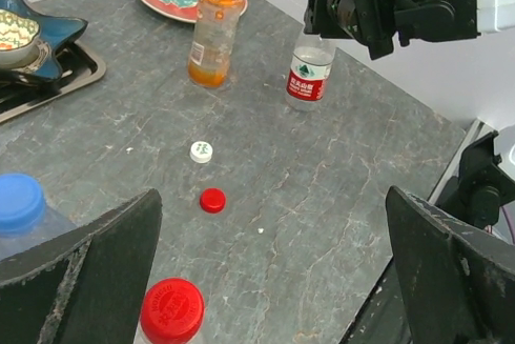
What is the distance that the fingertips are from the loose white cap near (201, 152) (centimetres)? Reply in plain English.
Looks like 42.5 cm.

side-to-side offset of the blue cap near (12, 204) from fingertips
In centimetres, please. Reply in plain English.
14.5 cm to the left, approximately.

How far do I need to slide sideways to line up with the loose red cap near (212, 200) (centimetres)? Reply in plain English.
8.0 cm to the left.

Is the loose red cap near (212, 200) still farther away than 40 cm along the line the tool tip is pointing? True or false?
False.

How far does the hand need to go straight ahead to be even with the blue cap near (12, 204) (centimetres)? Reply in plain English.
It's 3.8 cm.

